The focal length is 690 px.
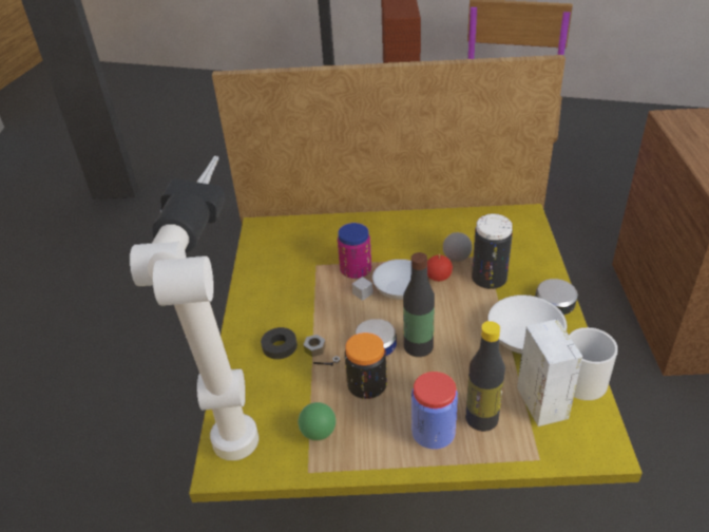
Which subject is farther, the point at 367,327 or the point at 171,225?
the point at 367,327

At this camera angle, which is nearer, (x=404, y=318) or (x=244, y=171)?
(x=404, y=318)

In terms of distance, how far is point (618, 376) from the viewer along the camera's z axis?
2.381 m

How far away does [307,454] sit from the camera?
120.9 centimetres

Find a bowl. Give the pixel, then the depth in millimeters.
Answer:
[521,317], 1420 millimeters

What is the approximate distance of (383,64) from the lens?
5.012 ft

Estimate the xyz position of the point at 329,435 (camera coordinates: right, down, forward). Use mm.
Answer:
(-43, 296, 1211)

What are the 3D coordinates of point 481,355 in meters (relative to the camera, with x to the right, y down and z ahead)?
(0.208, 0.146, 1.127)

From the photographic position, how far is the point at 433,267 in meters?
1.504

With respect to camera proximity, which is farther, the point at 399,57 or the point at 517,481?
the point at 399,57

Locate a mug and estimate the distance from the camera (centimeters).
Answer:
(593, 372), 121.4 centimeters

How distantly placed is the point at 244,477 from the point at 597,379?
2.112ft

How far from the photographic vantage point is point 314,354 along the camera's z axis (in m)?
1.381

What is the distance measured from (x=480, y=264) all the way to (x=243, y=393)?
1.945 feet

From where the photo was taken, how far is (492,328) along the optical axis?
109.6 centimetres

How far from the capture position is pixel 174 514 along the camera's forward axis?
81.80 inches

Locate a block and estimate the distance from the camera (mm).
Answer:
(362, 288), 1486 mm

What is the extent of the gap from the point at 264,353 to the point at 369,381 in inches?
9.94

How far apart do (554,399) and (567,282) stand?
354 millimetres

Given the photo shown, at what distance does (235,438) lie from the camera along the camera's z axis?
119.5 centimetres
